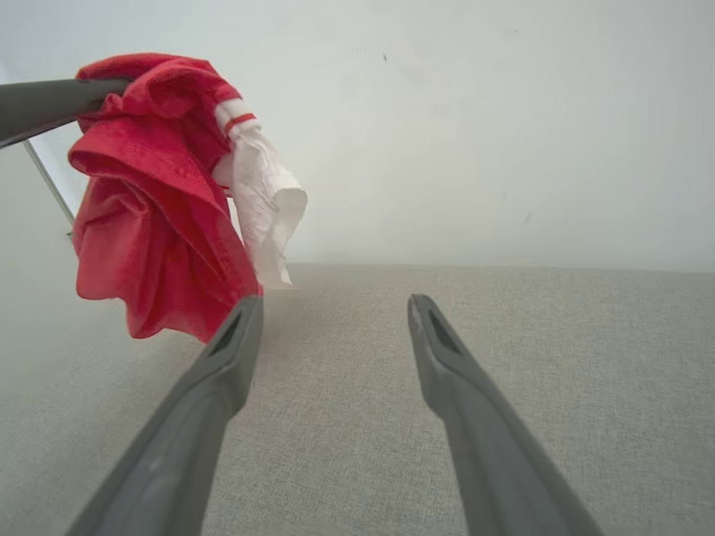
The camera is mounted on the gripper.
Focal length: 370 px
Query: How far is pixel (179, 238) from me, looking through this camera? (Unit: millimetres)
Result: 240 millimetres.
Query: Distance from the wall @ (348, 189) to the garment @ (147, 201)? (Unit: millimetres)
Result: 426 millimetres.
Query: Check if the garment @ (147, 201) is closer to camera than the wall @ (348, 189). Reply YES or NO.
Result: YES.
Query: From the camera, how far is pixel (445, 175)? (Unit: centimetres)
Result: 54.1 centimetres.
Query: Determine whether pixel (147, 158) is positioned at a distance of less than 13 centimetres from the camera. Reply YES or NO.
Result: NO.
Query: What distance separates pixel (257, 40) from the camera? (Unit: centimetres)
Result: 54.3 centimetres.
